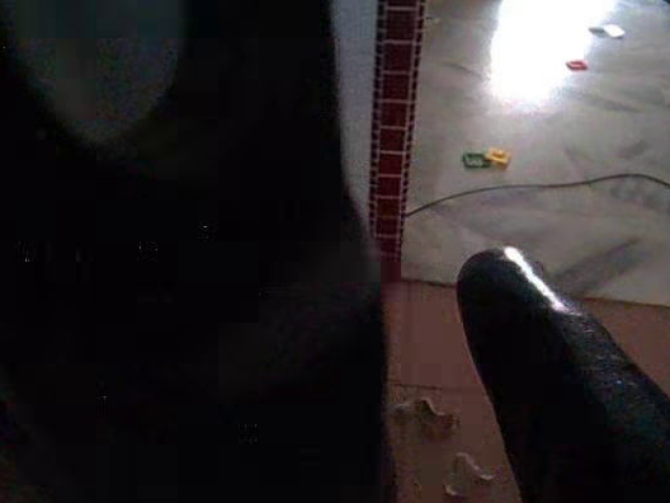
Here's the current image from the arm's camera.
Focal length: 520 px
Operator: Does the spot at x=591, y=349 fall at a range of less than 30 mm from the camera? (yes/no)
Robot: no
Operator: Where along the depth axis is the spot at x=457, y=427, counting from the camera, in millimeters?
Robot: 858 mm
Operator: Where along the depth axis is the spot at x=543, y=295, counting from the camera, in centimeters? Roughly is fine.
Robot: 8 cm
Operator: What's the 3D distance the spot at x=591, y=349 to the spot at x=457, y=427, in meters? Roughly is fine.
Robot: 0.85 m
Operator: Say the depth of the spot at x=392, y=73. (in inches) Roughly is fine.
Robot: 33 in
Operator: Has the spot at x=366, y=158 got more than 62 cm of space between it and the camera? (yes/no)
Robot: yes
